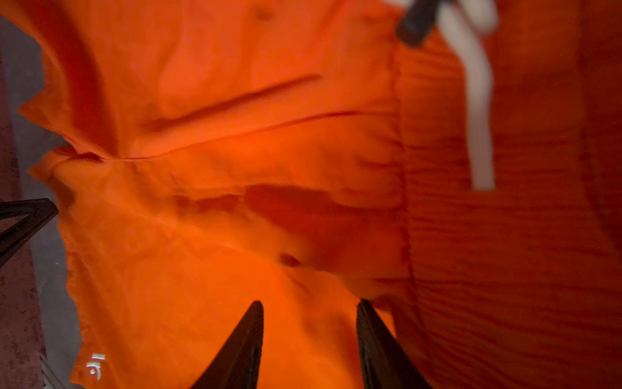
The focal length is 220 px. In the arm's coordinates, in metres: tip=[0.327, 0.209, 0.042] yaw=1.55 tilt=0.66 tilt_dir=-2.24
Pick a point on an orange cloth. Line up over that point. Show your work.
Orange cloth: at (264, 133)
Going straight down, the gripper lands at: (324, 293)
Gap right in the picture ≈ -0.029 m
Gap up in the picture ≈ 0.075 m
Picture right, in the arm's axes = (cos(yaw), sin(yaw)) = (cos(1.55), sin(1.55)) = (0.021, 1.000)
Picture up, in the arm's axes = (-sin(yaw), cos(yaw)) = (-1.000, 0.021)
Move = gap right × picture right + gap up × picture up = -0.029 × (0.021, 1.000) + 0.075 × (-1.000, 0.021) = (-0.076, -0.027) m
Goal = tip + move = (0.327, 0.209) + (-0.076, -0.027) = (0.251, 0.182) m
Length of the move = √((-0.076)² + (-0.027)²) = 0.081 m
Lined up already (within 0.02 m)? 0.081 ≥ 0.02, so no
